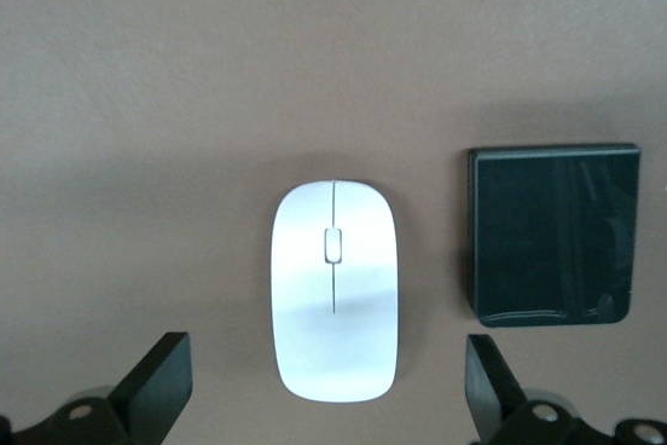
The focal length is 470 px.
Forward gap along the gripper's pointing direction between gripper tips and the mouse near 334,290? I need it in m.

about 0.044 meters

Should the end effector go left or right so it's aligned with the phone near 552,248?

right

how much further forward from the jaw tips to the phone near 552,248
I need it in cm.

about 5.1 centimeters

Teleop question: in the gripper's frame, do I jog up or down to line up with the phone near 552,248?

up

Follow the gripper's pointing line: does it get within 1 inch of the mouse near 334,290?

yes

